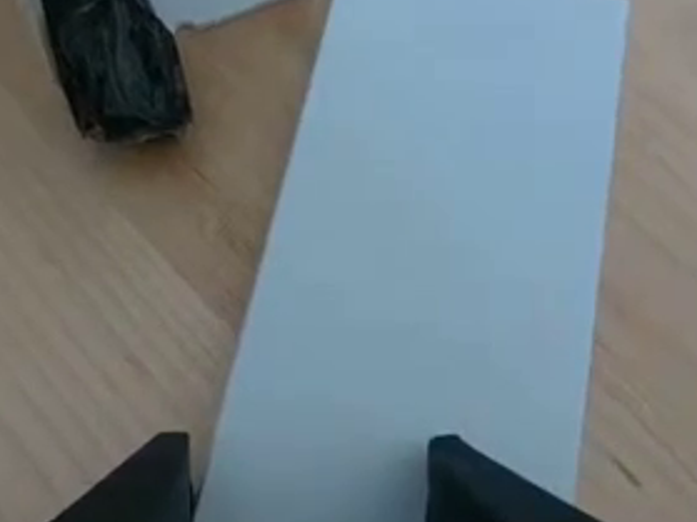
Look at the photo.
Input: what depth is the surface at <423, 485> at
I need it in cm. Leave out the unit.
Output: 11.1
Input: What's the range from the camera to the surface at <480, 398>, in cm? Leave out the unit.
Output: 11.8
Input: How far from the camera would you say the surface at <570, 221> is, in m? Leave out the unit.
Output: 0.132
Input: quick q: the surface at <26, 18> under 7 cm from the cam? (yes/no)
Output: no
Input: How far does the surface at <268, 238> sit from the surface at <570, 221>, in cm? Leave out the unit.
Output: 4.7
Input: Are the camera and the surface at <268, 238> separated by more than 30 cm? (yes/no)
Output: no
